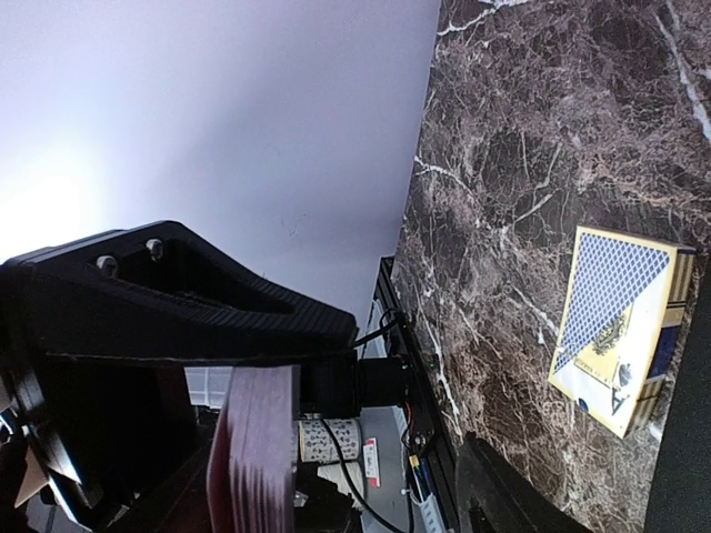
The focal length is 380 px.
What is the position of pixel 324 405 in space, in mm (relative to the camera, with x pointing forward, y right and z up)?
(402, -22, -154)

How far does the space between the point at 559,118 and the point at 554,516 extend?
9.07 inches

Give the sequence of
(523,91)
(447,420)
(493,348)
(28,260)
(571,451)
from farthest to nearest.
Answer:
1. (447,420)
2. (493,348)
3. (523,91)
4. (571,451)
5. (28,260)

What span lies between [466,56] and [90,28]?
457mm

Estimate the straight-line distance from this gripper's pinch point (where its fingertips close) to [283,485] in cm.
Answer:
3.5

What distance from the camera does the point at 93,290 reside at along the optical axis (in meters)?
0.071

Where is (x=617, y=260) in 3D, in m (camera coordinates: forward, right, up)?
(0.146, 0.127, 0.003)

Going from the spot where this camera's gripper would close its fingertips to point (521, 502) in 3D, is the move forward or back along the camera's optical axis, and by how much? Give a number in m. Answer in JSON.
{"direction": "back", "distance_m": 0.035}

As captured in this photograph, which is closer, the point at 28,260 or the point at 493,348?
the point at 28,260

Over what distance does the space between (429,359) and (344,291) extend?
0.241 metres

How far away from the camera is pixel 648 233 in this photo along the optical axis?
0.144 metres

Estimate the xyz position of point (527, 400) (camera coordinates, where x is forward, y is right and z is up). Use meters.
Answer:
(0.238, 0.129, -0.095)

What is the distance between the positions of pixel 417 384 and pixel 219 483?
15.16 inches

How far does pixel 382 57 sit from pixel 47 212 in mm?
545

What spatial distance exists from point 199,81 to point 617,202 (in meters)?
0.458

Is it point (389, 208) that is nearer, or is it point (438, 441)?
point (438, 441)

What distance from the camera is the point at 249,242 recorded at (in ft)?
1.816

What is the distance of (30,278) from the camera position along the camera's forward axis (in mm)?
67

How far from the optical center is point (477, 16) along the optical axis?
29.0 cm

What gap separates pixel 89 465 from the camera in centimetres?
8.6

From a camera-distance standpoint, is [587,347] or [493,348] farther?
[493,348]

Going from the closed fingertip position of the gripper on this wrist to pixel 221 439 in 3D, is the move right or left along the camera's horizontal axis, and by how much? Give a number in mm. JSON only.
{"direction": "left", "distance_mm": 26}

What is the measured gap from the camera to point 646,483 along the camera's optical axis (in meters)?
0.125

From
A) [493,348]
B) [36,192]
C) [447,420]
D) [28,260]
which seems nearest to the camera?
[28,260]

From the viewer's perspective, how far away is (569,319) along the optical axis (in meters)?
0.178

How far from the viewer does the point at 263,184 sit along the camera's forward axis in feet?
1.663

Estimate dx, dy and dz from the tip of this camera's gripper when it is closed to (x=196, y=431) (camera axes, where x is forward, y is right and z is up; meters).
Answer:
(0.053, -0.065, -0.020)
